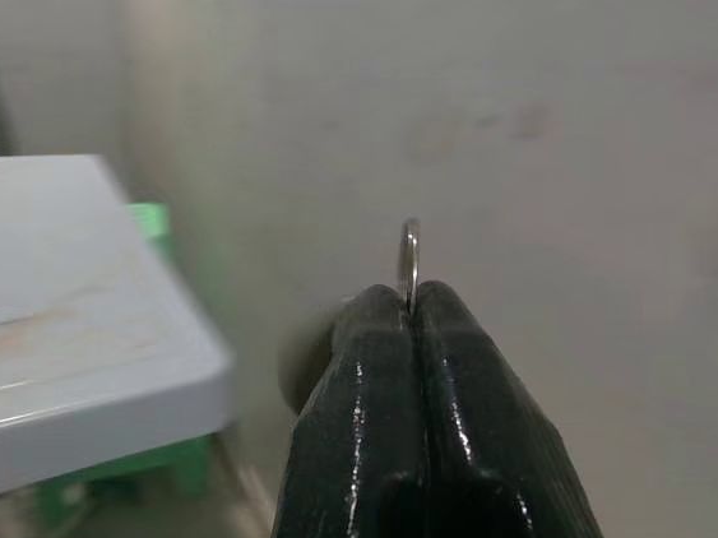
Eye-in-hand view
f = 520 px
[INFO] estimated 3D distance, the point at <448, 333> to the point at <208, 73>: 98.9 centimetres
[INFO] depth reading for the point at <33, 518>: 90.5 centimetres
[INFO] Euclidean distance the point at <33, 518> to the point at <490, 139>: 100.9 centimetres
